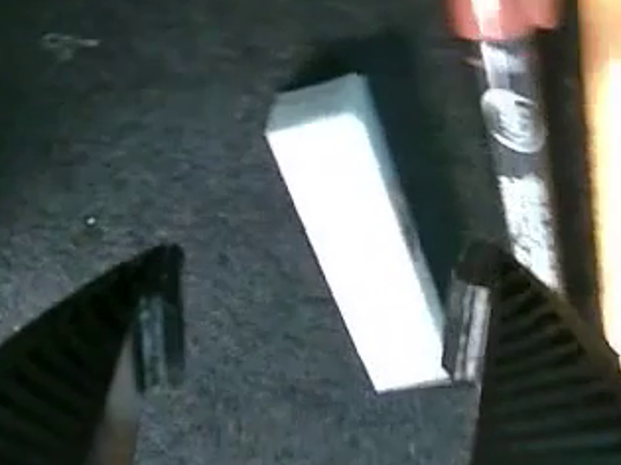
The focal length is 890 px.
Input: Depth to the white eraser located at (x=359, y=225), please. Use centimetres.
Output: About 16.9 centimetres.
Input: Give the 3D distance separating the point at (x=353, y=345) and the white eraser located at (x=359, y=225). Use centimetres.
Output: The distance is about 3.9 centimetres.
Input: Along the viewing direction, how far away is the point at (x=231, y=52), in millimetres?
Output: The depth is 159 millimetres.
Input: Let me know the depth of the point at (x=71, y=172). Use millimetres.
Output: Maybe 177 millimetres.
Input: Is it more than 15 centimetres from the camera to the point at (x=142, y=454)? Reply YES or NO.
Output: YES
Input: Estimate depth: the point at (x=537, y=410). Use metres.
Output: About 0.101 metres.
